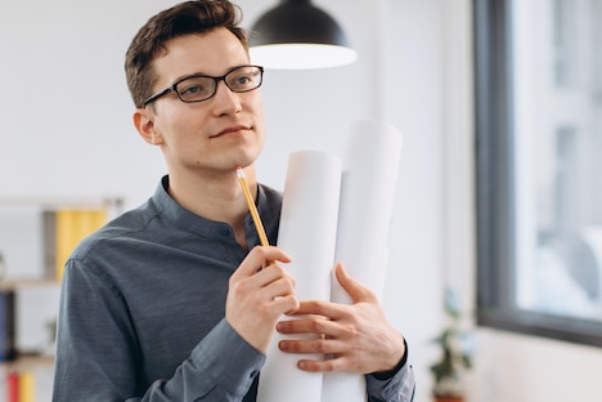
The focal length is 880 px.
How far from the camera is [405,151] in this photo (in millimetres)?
4273

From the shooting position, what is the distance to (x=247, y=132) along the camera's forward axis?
132cm

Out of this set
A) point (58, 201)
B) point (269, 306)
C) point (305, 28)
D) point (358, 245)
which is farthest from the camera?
point (58, 201)

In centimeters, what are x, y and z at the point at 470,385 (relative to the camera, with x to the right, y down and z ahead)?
(80, 88, 418)

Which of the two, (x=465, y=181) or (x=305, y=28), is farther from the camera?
(x=465, y=181)

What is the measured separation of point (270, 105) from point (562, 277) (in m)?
1.57

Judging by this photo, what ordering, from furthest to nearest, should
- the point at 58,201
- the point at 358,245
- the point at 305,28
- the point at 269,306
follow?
the point at 58,201 → the point at 305,28 → the point at 358,245 → the point at 269,306

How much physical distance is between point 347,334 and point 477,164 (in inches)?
121

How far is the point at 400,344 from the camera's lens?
4.30 ft

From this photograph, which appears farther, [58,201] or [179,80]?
[58,201]

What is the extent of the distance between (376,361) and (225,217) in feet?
1.10

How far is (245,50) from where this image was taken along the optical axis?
4.56 ft

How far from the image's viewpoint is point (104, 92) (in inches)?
156

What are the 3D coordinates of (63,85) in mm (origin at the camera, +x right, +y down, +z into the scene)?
(-1055, -512, 3921)

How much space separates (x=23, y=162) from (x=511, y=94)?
2254 mm

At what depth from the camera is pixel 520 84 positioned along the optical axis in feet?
13.7

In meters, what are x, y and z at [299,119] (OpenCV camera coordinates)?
(-0.01, -0.40, 4.28)

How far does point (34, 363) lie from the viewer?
3600 millimetres

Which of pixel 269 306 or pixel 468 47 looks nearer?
pixel 269 306

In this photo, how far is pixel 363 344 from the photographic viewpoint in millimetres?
1266

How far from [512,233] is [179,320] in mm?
3067

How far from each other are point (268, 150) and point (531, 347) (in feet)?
4.72

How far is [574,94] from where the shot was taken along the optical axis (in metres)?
3.92
